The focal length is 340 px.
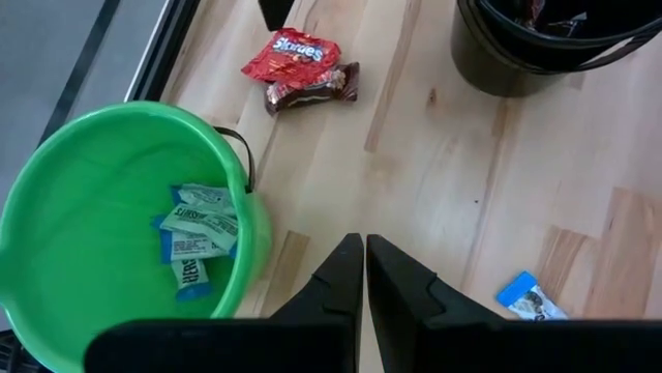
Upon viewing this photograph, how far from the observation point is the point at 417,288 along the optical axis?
6.9cm

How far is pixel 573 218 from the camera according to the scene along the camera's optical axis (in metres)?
0.290

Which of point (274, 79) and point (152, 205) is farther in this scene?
point (274, 79)

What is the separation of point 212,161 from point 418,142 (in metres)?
0.185

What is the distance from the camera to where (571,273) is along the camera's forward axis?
284 mm

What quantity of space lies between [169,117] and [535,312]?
310 mm

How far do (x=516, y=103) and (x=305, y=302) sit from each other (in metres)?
0.322

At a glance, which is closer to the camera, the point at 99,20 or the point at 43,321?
the point at 43,321

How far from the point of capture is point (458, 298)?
0.065 meters

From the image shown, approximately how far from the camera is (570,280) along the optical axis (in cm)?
28.3

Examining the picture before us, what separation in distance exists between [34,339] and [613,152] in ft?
1.485

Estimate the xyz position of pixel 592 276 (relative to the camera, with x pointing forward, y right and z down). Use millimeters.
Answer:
(281, 219, 73)

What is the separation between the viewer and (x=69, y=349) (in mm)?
201

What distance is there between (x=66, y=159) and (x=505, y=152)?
34.8 centimetres

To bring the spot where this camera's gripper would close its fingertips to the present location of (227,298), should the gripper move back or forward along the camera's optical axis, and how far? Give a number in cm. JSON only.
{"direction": "forward", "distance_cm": 7.4}

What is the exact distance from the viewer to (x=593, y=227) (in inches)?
11.29

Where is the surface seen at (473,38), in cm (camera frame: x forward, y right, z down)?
(24.7, 10.3, -11.2)

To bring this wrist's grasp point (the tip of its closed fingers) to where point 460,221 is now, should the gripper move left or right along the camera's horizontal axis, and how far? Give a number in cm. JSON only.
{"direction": "right", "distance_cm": 10.4}

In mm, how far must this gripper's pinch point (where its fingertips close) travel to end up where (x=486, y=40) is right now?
193

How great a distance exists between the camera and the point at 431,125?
1.046 feet

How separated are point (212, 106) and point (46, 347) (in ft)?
0.797

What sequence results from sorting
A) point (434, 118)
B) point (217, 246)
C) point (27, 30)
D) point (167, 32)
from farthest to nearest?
point (27, 30) → point (167, 32) → point (434, 118) → point (217, 246)

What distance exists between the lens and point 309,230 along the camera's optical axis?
319 millimetres

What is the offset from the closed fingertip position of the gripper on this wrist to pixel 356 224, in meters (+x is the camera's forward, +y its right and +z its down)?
(0.205, 0.011, 0.013)

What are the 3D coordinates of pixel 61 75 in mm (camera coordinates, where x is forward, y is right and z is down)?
(1418, -1166, -490)

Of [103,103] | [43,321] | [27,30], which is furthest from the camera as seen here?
[27,30]

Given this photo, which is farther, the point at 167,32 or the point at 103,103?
the point at 103,103
